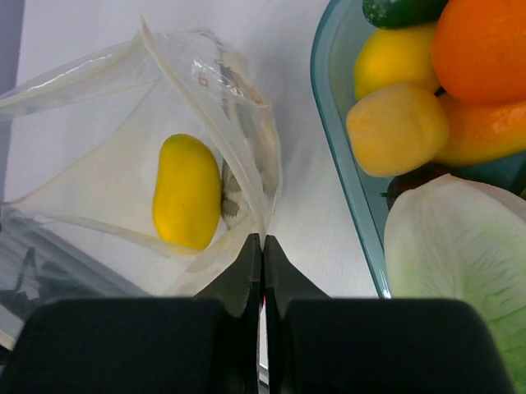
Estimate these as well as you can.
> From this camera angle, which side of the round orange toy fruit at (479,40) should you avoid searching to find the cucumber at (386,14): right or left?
Right.
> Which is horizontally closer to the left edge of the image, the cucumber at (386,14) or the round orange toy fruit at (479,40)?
The cucumber.
